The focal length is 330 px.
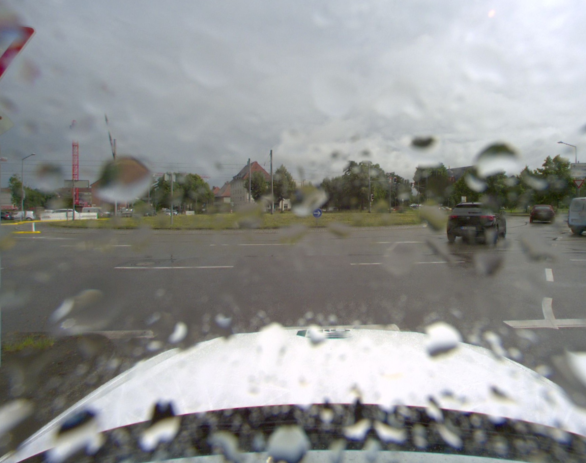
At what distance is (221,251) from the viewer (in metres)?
10.7

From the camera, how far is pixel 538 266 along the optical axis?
7.53m

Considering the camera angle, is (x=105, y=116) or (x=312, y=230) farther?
(x=312, y=230)

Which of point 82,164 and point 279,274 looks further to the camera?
point 279,274

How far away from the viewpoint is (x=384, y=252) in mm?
10302

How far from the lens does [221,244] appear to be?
12585 mm

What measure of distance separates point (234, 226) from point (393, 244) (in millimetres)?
10107

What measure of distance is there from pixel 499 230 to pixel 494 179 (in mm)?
55534

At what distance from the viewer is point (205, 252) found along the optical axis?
10.7m

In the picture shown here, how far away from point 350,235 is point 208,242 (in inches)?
243

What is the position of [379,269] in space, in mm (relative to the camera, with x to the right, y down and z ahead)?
(2053, 871, 7617)

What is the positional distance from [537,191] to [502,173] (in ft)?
28.0

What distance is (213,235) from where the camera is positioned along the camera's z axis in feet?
53.2

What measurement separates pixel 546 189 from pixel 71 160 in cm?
5995

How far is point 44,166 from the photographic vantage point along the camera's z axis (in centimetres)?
307

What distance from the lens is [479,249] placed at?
36.3 feet

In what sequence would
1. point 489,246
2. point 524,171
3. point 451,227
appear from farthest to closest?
point 524,171 → point 451,227 → point 489,246

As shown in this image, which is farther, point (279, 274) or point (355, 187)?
point (355, 187)

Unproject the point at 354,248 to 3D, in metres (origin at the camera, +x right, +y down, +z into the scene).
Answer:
(2.13, 0.55, 11.10)

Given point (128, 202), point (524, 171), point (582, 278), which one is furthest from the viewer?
point (524, 171)

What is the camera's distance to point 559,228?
1813 centimetres

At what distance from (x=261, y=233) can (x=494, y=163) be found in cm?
5653

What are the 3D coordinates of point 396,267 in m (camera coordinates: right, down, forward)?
(2.47, 0.83, 7.67)
